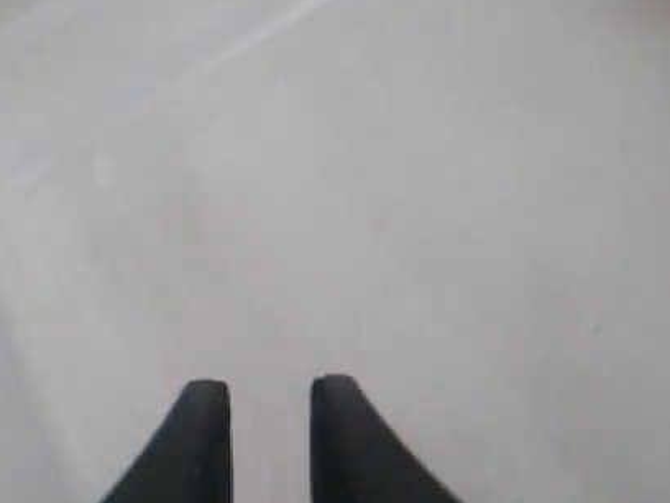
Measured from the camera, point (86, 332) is 24.4 centimeters away.
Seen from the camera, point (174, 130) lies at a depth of 25.2 centimeters.
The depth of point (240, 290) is 24.1 centimeters.
